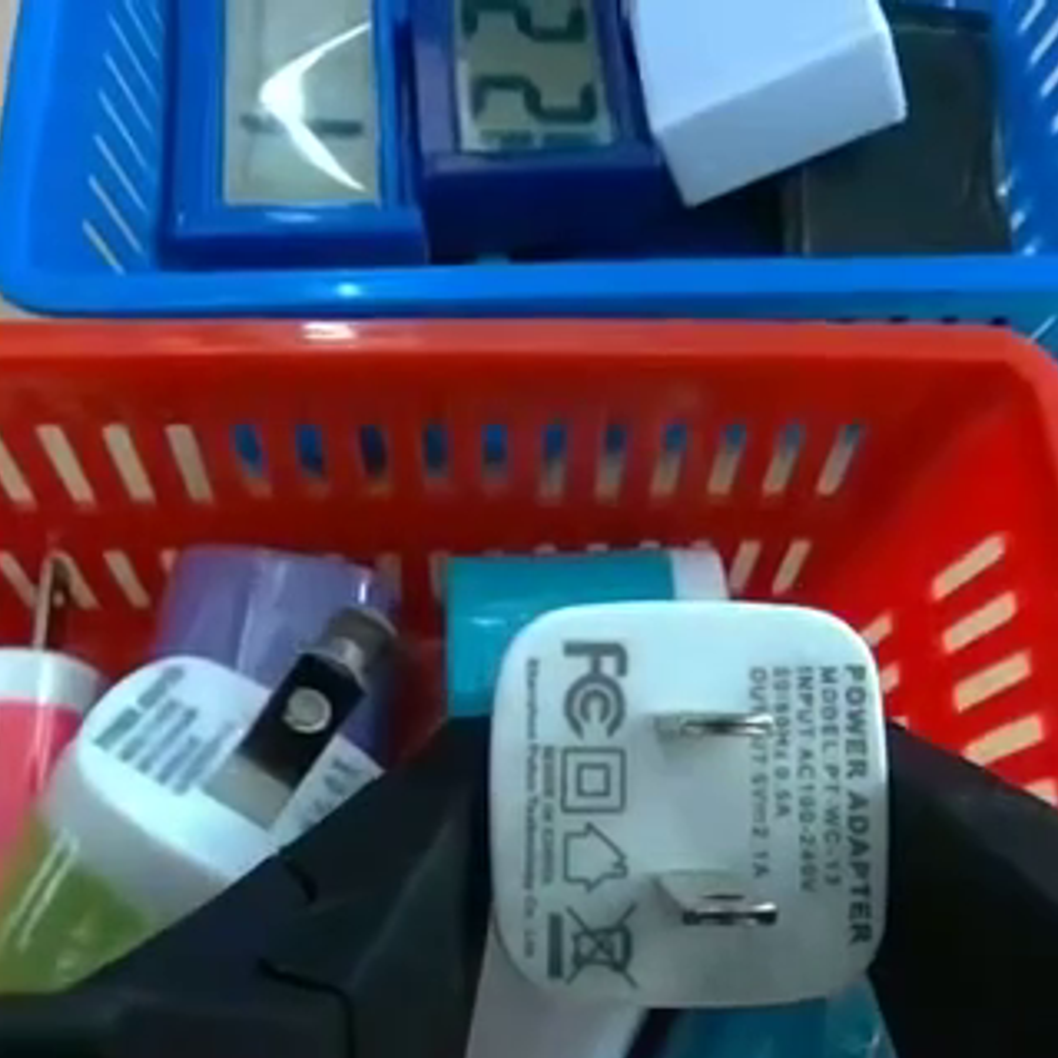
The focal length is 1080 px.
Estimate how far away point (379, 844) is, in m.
0.077
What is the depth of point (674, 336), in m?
0.118
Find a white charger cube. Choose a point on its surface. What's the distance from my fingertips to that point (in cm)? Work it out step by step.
Where the fingertips would meet: at (685, 771), depth ≈ 10.9 cm
White charger cube: at (767, 71), depth ≈ 15.1 cm
Forward = object depth - fingertip depth = 15.1 - 10.9 = 4.2 cm
Right of the fingertips ≈ 1.6 cm
Down from the fingertips ≈ -9.1 cm
Distance = sqrt(forward^2 + right^2 + down^2) = sqrt(4.2^2 + 1.6^2 + (-9.1)^2) = 10.1 cm
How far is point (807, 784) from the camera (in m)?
0.092
